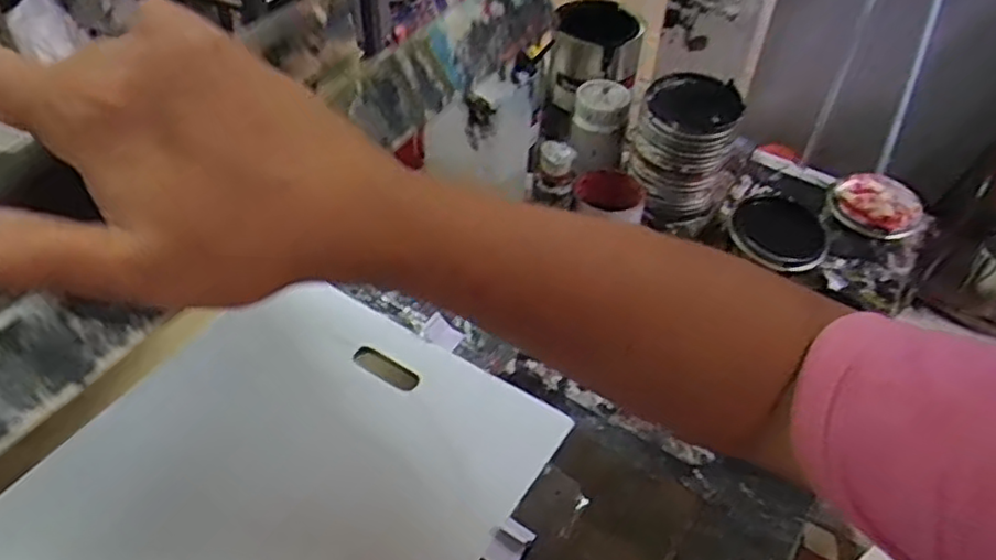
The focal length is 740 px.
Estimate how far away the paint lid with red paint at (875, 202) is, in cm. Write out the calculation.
Endpoints: (832, 187), (920, 224)
Physical size ≈ 11.4 cm
Size in pixels = √((920 - 832)² + (224 - 187)²) = 95 px
Distance = focal length · physical size / size in pixels = 740 · 11.4 / 95 = 88.8 cm
